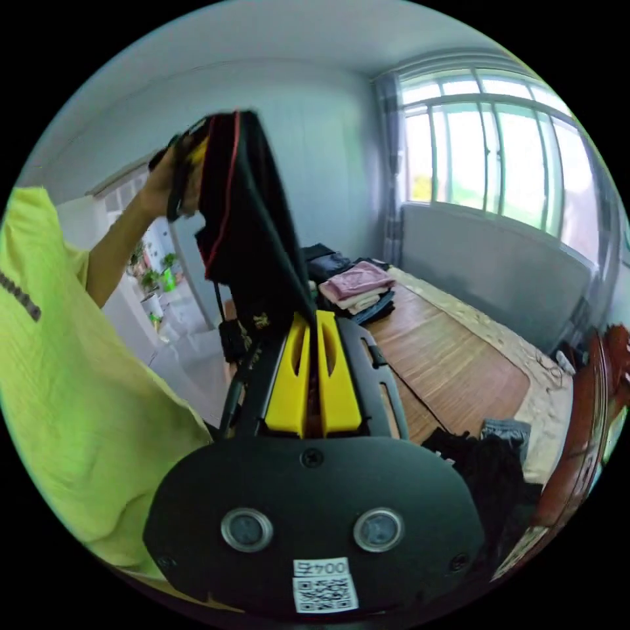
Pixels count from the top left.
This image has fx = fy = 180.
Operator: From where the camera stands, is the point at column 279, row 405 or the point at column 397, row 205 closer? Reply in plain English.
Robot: The point at column 279, row 405 and the point at column 397, row 205 differ in depth, and the closer of them is the point at column 279, row 405.
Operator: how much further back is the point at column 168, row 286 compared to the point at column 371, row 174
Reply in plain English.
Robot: How much farther the point at column 168, row 286 is than the point at column 371, row 174 from the camera: 1.28 metres.
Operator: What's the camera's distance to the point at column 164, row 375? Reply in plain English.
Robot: Relative to the camera, the point at column 164, row 375 sits at a depth of 1.44 metres.
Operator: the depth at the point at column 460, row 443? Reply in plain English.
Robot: The camera sees the point at column 460, row 443 at a depth of 0.37 metres.
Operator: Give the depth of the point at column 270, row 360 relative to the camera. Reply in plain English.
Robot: In camera coordinates, the point at column 270, row 360 has a depth of 0.08 metres.
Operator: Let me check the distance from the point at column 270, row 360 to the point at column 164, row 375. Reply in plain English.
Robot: The point at column 270, row 360 and the point at column 164, row 375 are 2.11 metres apart.
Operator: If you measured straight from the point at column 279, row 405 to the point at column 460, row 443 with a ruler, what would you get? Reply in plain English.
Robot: The distance of the point at column 279, row 405 from the point at column 460, row 443 is about 0.62 metres.
